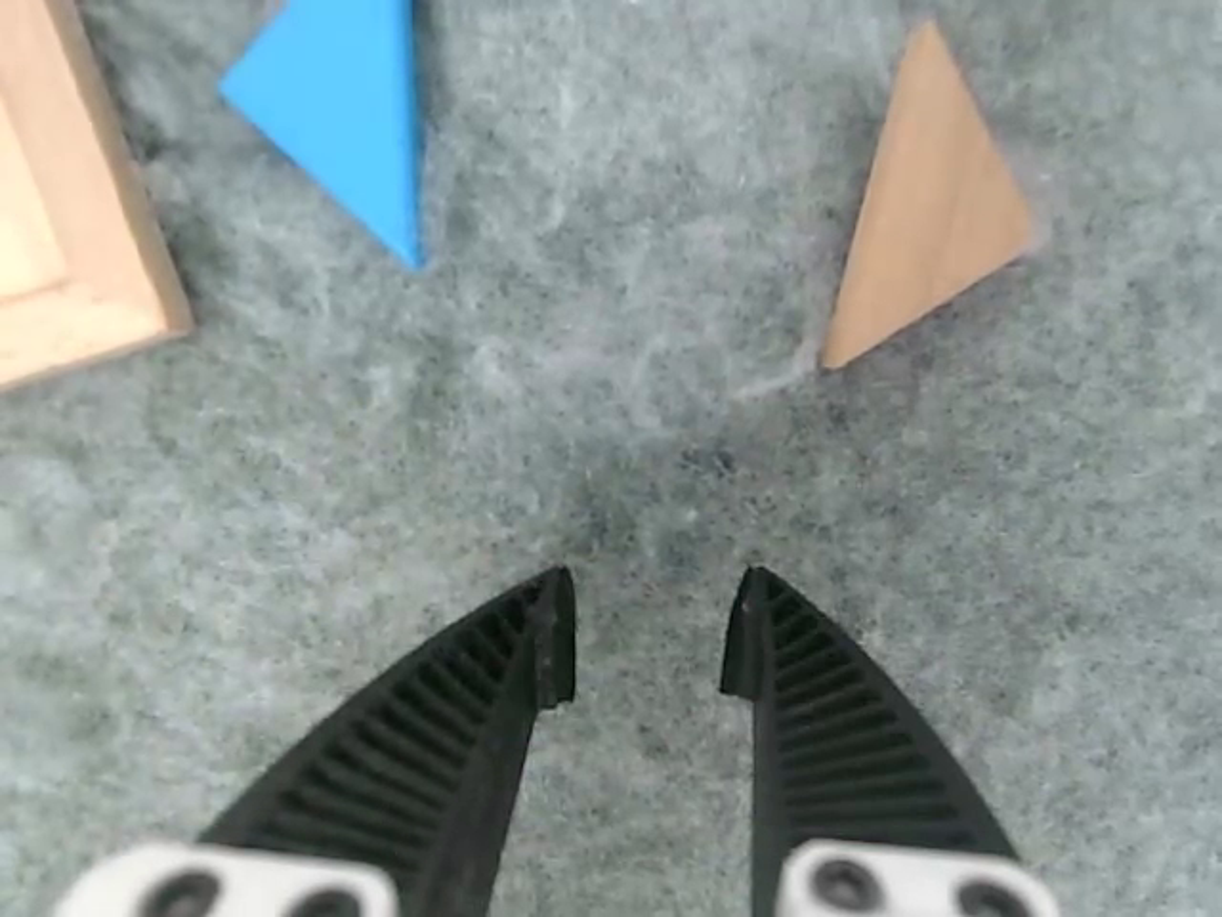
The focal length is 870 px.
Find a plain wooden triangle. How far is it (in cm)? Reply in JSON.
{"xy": [930, 191], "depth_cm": 12.2}
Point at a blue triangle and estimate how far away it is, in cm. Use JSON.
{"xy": [346, 98], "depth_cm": 11.7}
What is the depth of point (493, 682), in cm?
10.4
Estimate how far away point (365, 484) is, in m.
0.131
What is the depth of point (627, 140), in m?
0.127
